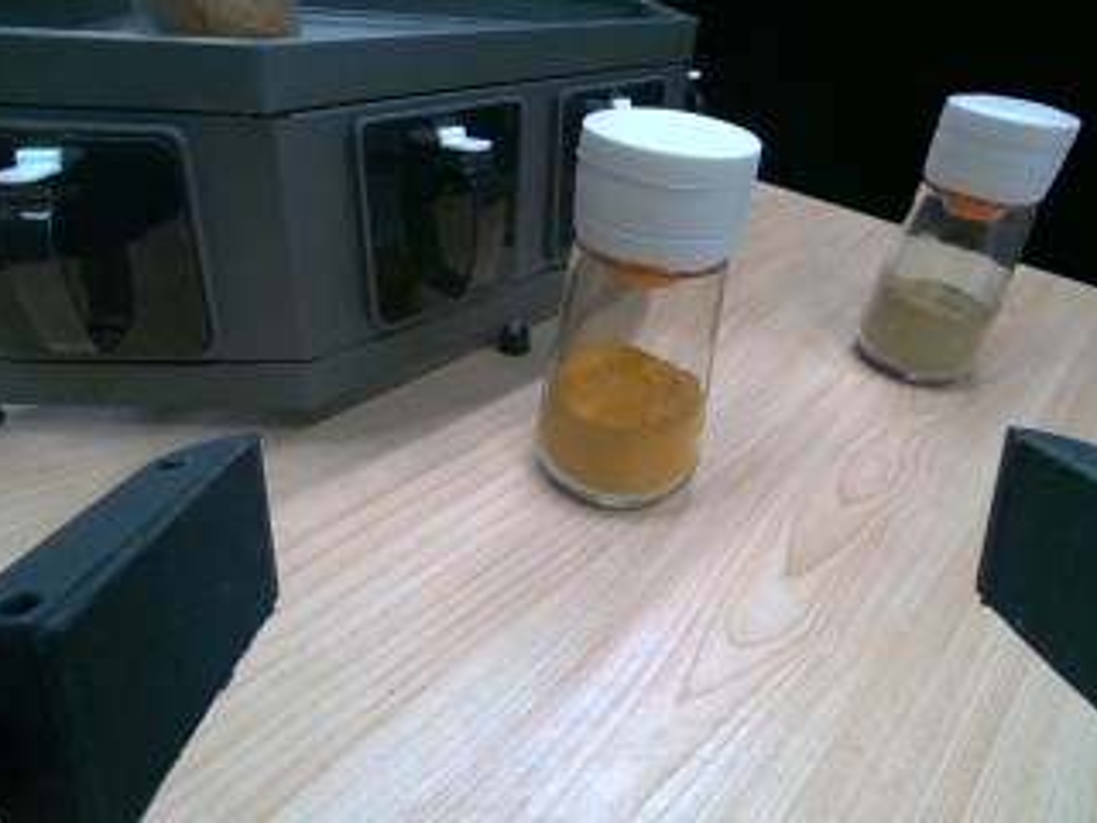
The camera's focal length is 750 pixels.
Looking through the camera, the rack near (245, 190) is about 26.1 cm away.
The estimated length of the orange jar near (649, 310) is 14.7 cm.
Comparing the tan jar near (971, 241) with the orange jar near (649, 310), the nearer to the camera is the orange jar.
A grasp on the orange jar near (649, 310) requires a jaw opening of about 5.8 cm.
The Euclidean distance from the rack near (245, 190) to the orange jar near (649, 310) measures 14.8 cm.
